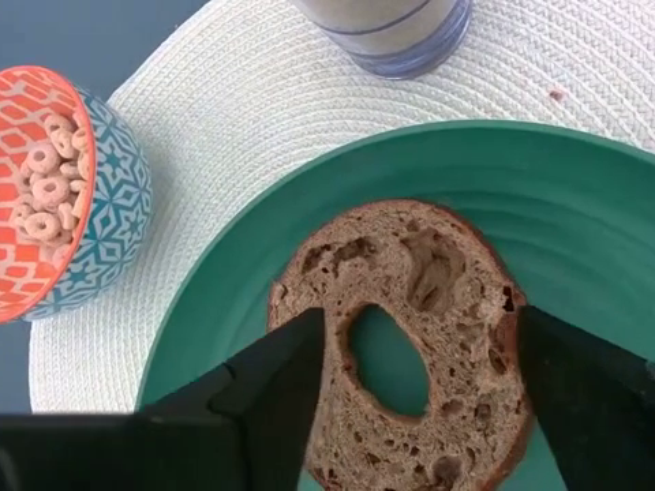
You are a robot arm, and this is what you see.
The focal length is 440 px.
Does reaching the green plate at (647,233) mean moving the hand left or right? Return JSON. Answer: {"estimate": "right"}
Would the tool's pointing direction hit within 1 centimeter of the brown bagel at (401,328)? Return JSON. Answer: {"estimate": false}
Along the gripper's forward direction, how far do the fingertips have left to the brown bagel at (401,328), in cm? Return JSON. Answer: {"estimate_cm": 4.0}
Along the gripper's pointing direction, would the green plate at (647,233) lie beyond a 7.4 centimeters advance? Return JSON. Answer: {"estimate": false}
